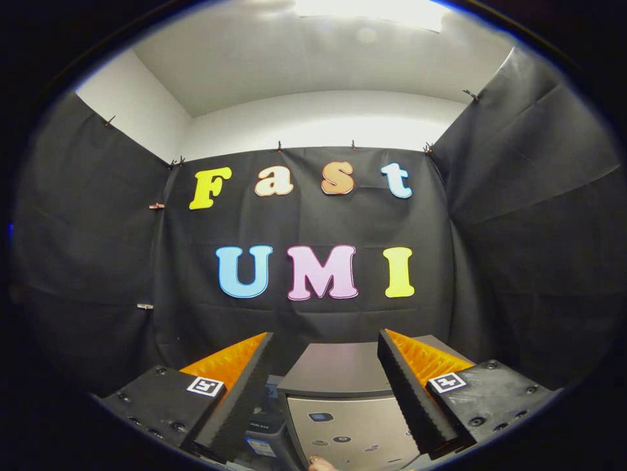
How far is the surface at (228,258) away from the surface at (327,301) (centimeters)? Roughly 60.3 cm in a straight line.
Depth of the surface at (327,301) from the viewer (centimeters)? I'd estimate 103.7 cm.
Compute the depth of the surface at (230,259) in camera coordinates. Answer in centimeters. Somewhere near 112.4 cm.
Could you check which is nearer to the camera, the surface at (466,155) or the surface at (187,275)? The surface at (466,155), by the look of it.
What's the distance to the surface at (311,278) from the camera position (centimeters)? 108.2 cm, roughly.
